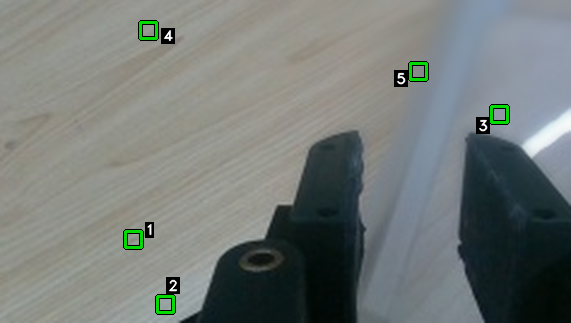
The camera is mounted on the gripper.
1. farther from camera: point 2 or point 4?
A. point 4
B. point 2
A.
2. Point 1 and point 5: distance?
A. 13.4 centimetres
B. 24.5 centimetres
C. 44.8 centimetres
A.
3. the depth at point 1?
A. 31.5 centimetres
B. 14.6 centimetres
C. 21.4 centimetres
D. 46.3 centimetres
C.
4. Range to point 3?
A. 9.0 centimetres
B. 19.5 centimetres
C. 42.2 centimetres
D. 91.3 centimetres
B.
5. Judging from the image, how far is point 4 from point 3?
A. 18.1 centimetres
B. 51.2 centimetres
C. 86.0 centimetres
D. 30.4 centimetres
A.
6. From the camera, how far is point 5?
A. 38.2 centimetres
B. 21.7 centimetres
B.
